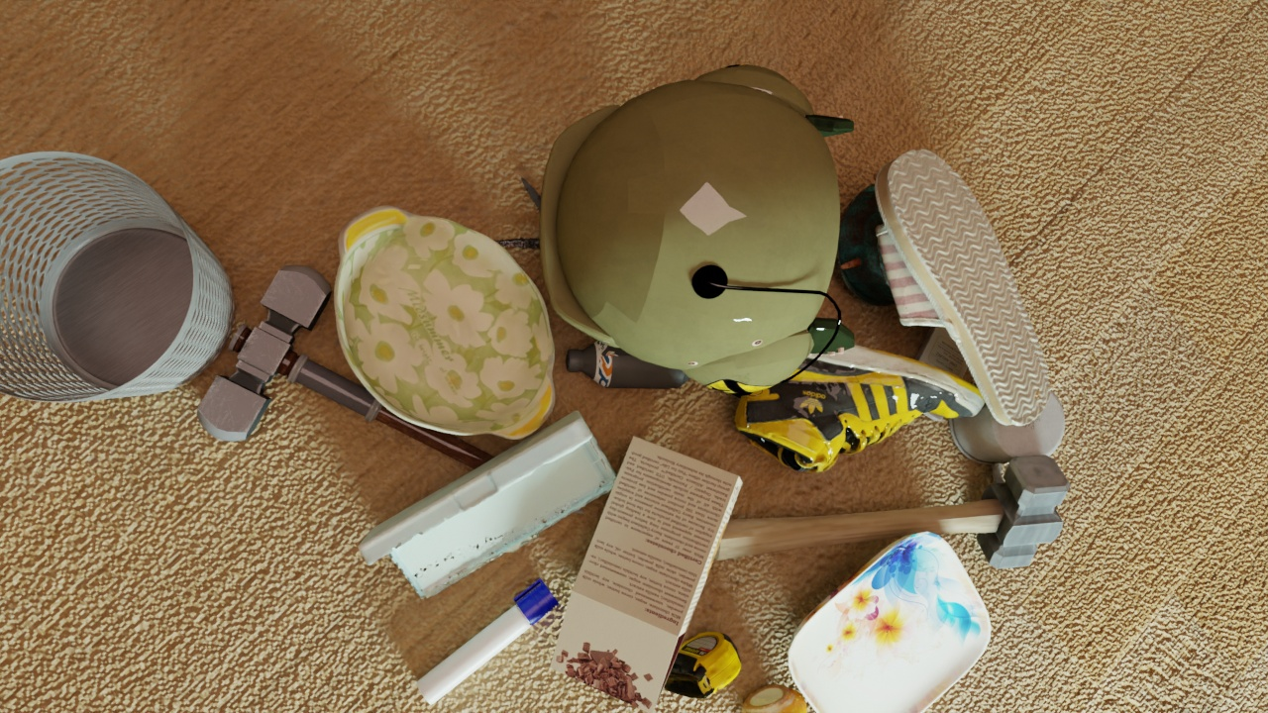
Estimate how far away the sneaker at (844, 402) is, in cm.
82.7
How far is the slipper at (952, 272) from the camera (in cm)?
80.3
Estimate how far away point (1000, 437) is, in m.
0.844
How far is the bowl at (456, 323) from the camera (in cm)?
74.1
